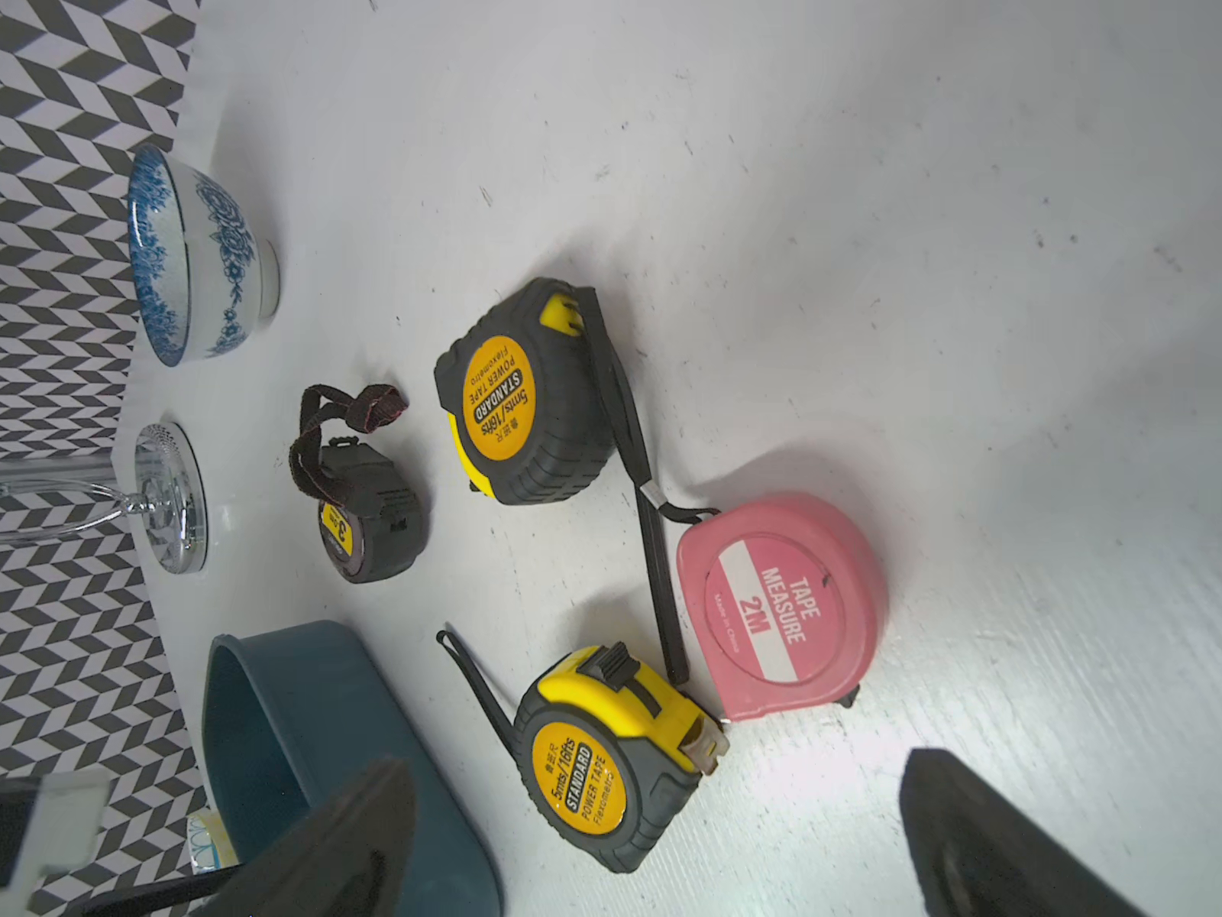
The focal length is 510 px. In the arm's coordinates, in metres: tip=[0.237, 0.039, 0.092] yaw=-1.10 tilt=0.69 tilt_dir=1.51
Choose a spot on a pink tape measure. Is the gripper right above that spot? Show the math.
Pink tape measure: at (777, 607)
Where the gripper would land: (770, 643)
Offset right in the image: about 0.002 m
Offset up in the image: about 0.010 m
Image right, in the arm's axes = (cos(yaw), sin(yaw)) = (cos(-1.10), sin(-1.10)) = (0.454, -0.891)
Image up, in the arm's axes = (-sin(yaw), cos(yaw)) = (0.891, 0.454)
Move = offset right * image right + offset up * image up = 0.002 * (0.454, -0.891) + 0.010 * (0.891, 0.454) = (0.010, 0.003) m
Goal = tip + move = (0.237, 0.039) + (0.010, 0.003) = (0.247, 0.042) m
Length of the move = sqrt(0.010^2 + 0.003^2) = 0.010 m
Lined up (within 0.02 m)? 0.010 < 0.02, so yes
